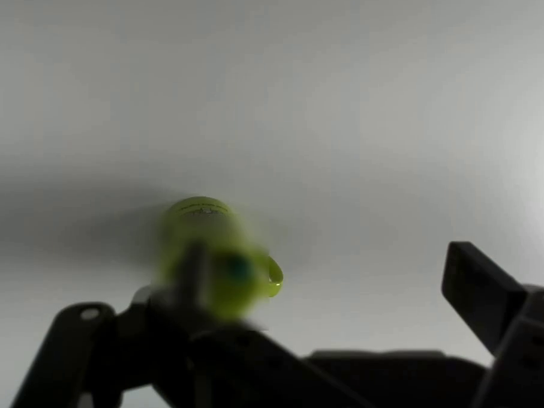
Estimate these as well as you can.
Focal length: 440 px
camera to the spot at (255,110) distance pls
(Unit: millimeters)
407

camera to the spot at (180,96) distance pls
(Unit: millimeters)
384

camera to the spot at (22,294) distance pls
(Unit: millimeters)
429

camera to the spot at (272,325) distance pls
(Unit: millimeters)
527

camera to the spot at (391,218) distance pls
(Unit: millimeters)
502

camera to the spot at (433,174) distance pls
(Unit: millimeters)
489

